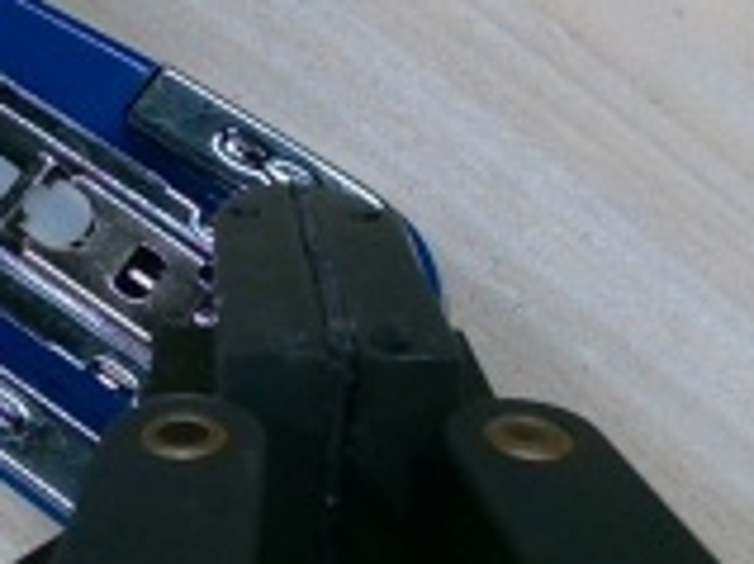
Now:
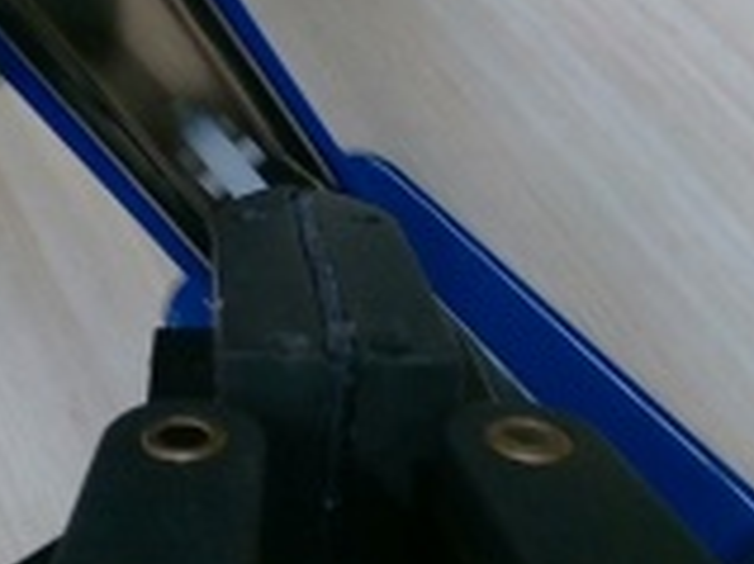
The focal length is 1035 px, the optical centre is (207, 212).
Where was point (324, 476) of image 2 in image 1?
on the gripper
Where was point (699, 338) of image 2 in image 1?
out of view
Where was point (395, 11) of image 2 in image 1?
out of view
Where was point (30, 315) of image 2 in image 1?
out of view
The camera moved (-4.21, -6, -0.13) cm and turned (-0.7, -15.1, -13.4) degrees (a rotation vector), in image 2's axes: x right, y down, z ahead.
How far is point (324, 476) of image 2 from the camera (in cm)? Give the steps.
In image 1: it moves with the camera, so can't triangulate
Depth by eye ≈ 6.5 cm
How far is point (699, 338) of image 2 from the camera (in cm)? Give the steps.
In image 1: out of view, so can't triangulate
Depth by eye ≈ 16.1 cm
